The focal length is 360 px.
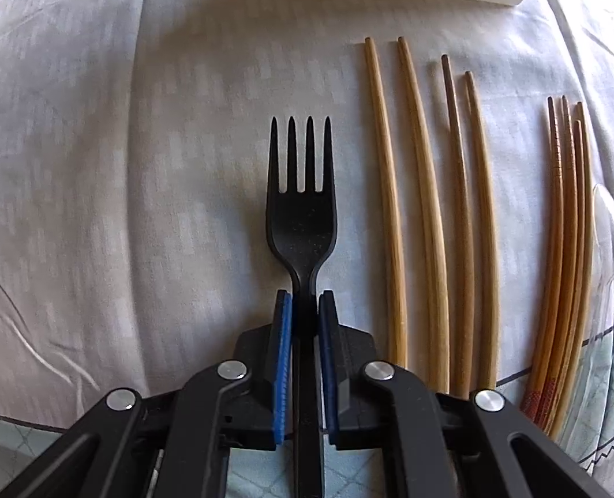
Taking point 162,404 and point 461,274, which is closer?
point 162,404

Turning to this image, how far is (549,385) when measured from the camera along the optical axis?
0.134 meters

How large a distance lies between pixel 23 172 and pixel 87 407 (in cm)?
11.7

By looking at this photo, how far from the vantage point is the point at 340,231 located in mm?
136

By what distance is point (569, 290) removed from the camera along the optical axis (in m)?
0.135

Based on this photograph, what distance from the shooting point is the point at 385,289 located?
0.136m

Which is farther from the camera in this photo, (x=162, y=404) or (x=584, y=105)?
(x=584, y=105)

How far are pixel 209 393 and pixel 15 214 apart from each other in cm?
14.2

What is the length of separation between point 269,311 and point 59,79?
155 mm

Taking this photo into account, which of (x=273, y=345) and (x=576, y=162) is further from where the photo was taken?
(x=576, y=162)

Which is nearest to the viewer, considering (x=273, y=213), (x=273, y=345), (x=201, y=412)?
(x=201, y=412)

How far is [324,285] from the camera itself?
13.5 centimetres

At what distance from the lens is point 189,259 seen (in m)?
0.133

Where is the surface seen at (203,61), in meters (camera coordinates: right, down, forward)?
(-0.046, -0.081, 0.136)

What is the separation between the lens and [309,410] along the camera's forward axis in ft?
0.410

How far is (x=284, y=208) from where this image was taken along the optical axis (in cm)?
12.8

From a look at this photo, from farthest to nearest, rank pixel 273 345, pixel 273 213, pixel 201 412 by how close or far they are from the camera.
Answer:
pixel 273 213
pixel 273 345
pixel 201 412

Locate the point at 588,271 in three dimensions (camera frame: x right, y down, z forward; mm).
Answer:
(141, 15, 137)

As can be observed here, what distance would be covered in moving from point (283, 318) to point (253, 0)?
0.144 m

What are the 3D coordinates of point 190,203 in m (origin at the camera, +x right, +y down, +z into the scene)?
(-0.046, -0.018, 0.134)

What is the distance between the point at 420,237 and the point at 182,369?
109 mm

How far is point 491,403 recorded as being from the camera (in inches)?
2.55

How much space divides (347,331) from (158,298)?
0.255ft
